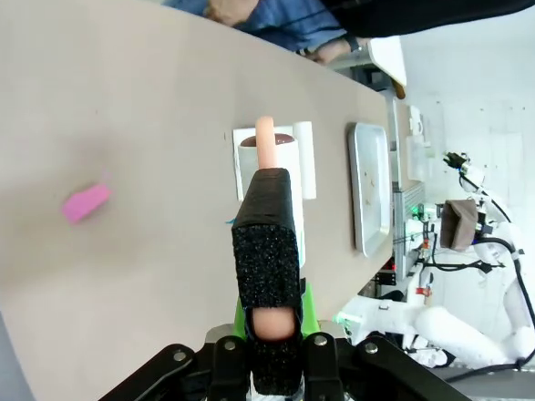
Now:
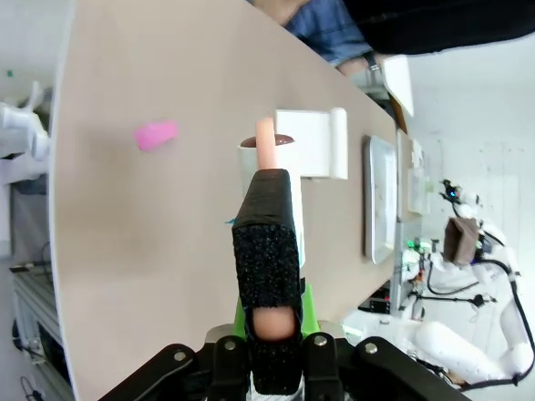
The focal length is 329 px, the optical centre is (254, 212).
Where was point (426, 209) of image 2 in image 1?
[429, 173]
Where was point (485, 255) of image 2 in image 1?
[486, 235]
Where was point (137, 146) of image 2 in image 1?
[70, 216]
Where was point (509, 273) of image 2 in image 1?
[513, 252]
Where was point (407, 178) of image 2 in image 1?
[406, 146]
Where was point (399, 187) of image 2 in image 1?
[398, 157]
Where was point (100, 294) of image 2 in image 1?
[63, 363]
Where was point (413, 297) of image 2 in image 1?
[420, 265]
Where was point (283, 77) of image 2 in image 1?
[241, 86]
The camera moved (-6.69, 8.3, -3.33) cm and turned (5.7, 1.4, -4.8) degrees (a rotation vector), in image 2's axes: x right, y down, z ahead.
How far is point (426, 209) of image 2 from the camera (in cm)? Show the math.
Match in image 1: (429, 173)
Lens distortion: too large to triangulate
Depth by eye ≈ 259.2 cm
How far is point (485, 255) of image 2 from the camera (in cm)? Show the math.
Match in image 1: (486, 235)
Lens distortion: too large to triangulate
Depth by eye ≈ 98.8 cm
